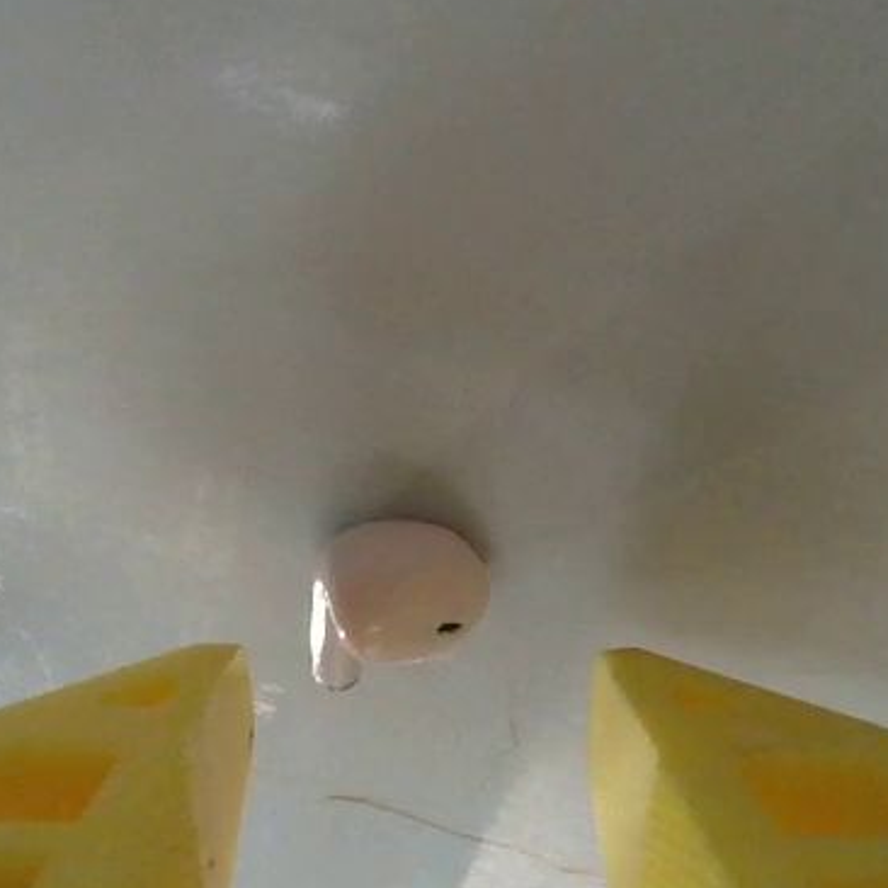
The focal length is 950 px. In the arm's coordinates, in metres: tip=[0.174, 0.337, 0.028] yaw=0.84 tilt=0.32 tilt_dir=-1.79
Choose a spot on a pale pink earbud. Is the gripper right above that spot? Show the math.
Pale pink earbud: pixel (401, 595)
Spot straight below the gripper: (430, 662)
Offset right in the picture: about -0.003 m
Offset up in the picture: about 0.008 m
Picture right, in the arm's axes = (cos(yaw), sin(yaw)) = (cos(0.84), sin(0.84)) = (0.667, 0.745)
Picture up, in the arm's axes = (-sin(yaw), cos(yaw)) = (-0.745, 0.667)
Move = offset right * picture right + offset up * picture up = -0.003 * (0.667, 0.745) + 0.008 * (-0.745, 0.667) = (-0.008, 0.003) m
New position = tip + move = (0.174, 0.337) + (-0.008, 0.003) = (0.166, 0.340) m
Length of the move = sqrt((-0.008)^2 + 0.003^2) = 0.009 m
Lined up (within 0.02 m)? 0.009 < 0.02, so yes
